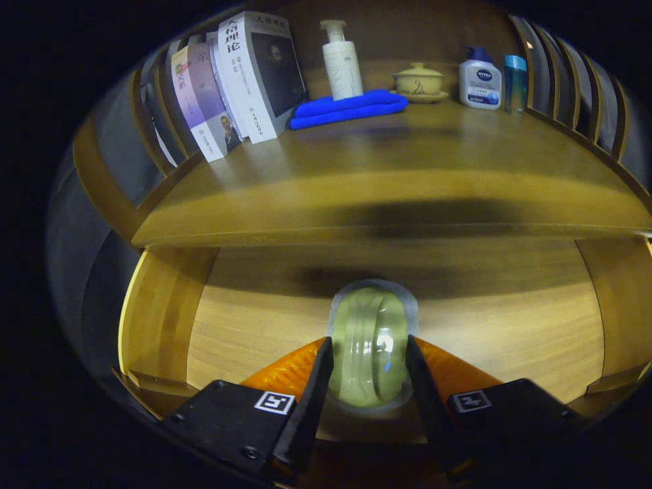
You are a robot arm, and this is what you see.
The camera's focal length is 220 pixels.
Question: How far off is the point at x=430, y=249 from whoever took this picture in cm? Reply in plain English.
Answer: The depth of the point at x=430, y=249 is 21.2 cm.

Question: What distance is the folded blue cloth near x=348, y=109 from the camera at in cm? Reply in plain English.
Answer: Measured from the camera, the folded blue cloth near x=348, y=109 is 20.8 cm away.

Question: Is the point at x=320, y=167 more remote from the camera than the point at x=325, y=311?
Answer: no

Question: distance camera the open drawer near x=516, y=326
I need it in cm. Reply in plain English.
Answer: The depth of the open drawer near x=516, y=326 is 13.2 cm.

